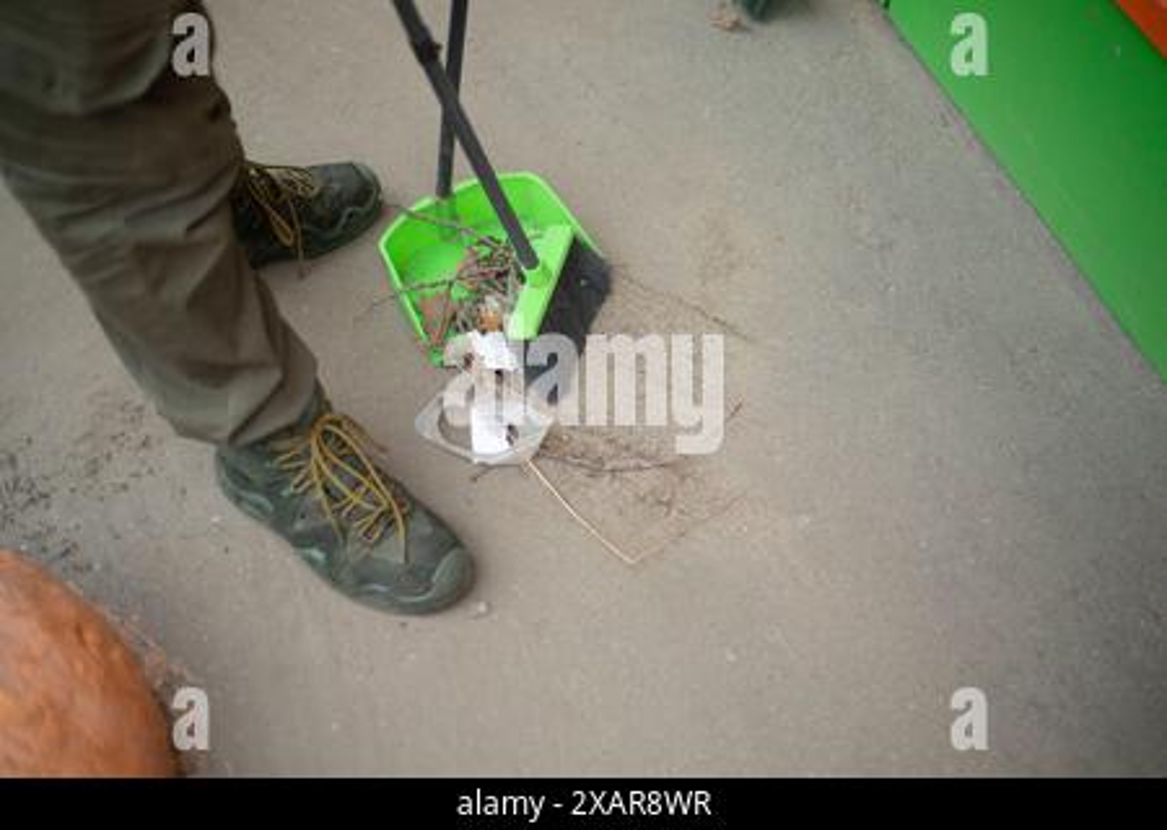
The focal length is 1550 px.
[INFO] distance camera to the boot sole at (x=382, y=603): 5ft
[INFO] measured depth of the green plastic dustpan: 6ft
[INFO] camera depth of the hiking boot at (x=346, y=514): 5ft
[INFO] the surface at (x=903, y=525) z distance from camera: 5ft
